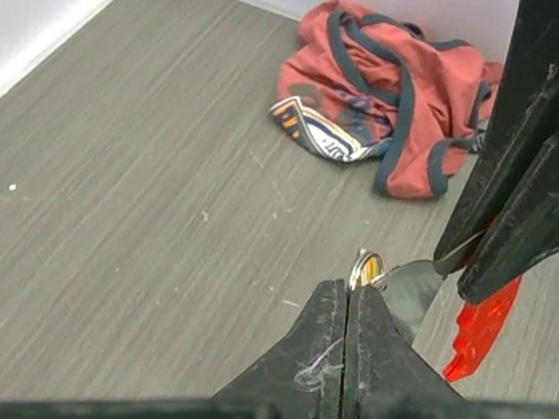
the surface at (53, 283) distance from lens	25 in
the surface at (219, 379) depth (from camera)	22 in
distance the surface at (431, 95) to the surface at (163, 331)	15 in
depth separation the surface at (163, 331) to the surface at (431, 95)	4 in
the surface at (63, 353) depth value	23 in
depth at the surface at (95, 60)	32 in
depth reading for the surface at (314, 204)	26 in
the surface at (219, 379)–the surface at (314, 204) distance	8 in
